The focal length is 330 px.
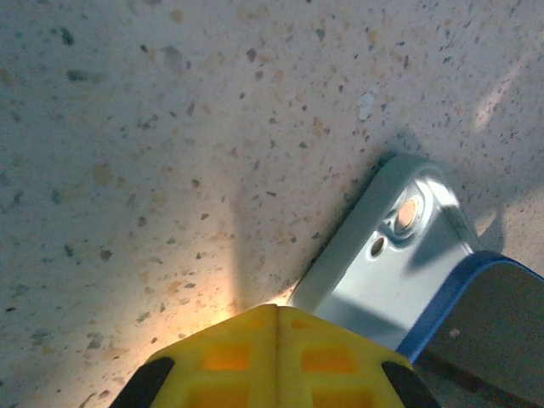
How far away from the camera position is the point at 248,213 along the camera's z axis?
0.084 metres

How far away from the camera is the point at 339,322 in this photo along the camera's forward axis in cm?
12.0

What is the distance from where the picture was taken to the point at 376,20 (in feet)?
0.285

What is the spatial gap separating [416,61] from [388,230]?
55mm

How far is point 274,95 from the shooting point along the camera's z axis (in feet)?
0.253

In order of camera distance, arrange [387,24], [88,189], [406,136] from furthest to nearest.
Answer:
[406,136], [387,24], [88,189]

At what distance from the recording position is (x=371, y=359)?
0.206ft

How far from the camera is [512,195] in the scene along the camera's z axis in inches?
7.33

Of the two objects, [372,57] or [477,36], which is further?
[477,36]

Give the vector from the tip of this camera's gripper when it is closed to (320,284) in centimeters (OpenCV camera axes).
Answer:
(1.3, -1.0, 0.6)

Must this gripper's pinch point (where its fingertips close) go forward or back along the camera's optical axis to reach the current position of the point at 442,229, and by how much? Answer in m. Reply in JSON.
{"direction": "forward", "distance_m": 0.048}

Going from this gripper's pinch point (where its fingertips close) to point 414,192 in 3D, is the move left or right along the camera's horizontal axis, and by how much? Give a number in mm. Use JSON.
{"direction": "right", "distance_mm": 48}

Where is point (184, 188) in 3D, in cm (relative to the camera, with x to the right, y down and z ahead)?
(-1.9, -0.3, 7.2)

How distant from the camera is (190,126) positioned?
6.8cm

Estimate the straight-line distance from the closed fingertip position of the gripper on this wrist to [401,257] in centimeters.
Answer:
6.3

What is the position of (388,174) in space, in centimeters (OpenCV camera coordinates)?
(3.7, -0.9, 10.6)

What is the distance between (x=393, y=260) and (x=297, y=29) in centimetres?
9.0

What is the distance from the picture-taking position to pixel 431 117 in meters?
0.115

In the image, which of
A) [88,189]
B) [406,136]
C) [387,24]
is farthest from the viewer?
[406,136]

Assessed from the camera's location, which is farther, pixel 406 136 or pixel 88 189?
pixel 406 136

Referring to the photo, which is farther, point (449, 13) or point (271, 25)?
point (449, 13)

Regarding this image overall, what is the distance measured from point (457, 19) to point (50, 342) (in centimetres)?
14.2

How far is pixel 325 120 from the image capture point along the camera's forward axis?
0.088m

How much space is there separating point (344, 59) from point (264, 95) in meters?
0.026

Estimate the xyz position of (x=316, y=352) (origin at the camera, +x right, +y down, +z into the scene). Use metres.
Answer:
(0.009, 0.031, 0.069)

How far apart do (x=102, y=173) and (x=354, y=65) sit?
67 millimetres

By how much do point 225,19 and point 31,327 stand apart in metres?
0.071
